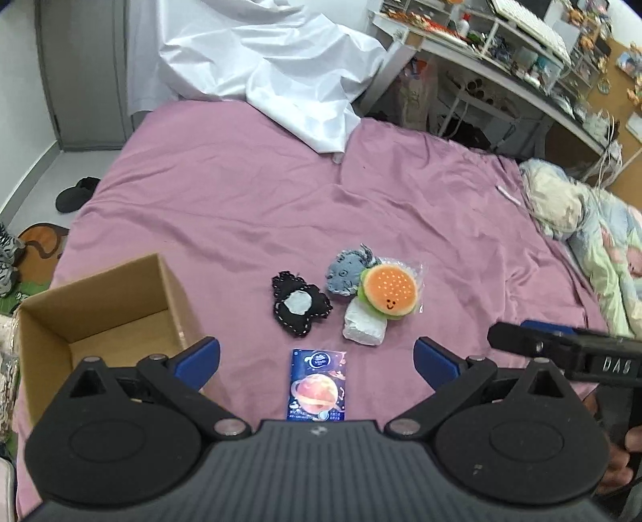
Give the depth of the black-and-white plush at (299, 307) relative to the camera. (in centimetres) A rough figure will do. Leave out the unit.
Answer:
30
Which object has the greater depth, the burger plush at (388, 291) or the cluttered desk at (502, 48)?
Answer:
cluttered desk
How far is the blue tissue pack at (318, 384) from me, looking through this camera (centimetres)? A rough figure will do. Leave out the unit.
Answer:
26
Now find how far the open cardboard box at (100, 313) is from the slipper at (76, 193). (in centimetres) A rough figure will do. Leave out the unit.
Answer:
97
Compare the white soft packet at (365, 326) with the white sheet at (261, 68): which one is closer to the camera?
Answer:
white soft packet
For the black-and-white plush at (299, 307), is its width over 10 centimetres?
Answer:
no
